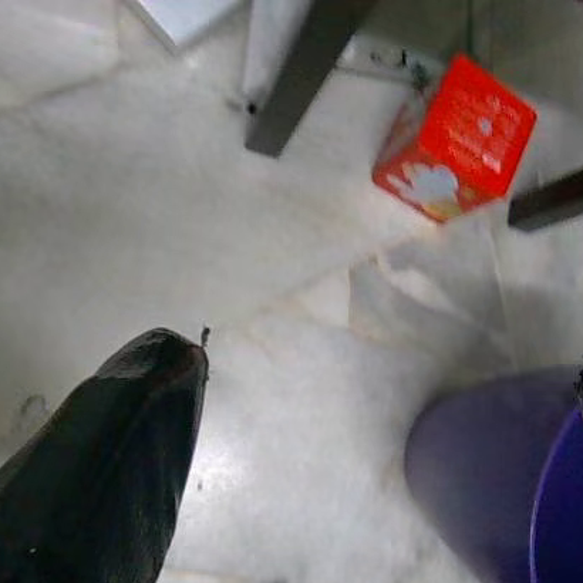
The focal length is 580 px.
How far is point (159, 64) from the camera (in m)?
0.585
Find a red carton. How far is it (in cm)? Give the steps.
Position in the image: (455, 137)
Edges: (415, 209), (499, 83)
Size in pixels = sqrt((499 - 415)^2 + (209 - 83)^2) = 151 px
Real size ≈ 15.5 cm
Distance from the camera = focal length * real size / size in pixels = 580 * 15.5 / 151 = 59.5 cm
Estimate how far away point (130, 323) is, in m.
0.580
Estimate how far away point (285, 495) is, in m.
0.627
